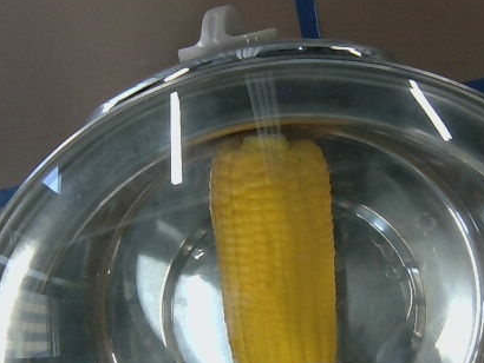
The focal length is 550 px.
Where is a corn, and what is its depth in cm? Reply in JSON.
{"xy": [268, 183], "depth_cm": 20.8}
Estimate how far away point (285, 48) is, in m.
0.170
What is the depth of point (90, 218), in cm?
18.8
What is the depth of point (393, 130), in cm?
18.2
